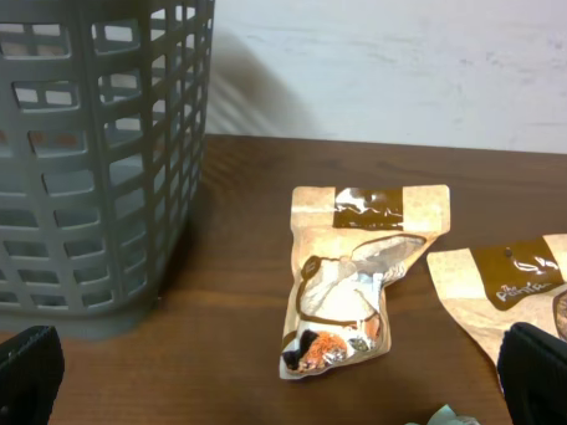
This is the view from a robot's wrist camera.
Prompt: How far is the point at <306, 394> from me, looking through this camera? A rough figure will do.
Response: 27 centimeters from the camera.

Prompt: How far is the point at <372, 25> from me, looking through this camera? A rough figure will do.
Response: 53 centimeters from the camera.

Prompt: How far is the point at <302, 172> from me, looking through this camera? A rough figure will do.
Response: 53 centimeters from the camera.

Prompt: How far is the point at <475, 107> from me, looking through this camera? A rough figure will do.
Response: 60 centimeters from the camera.

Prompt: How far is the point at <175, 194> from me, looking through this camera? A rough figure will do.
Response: 31 centimeters from the camera.

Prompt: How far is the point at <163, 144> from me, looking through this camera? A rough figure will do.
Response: 25 centimeters from the camera.

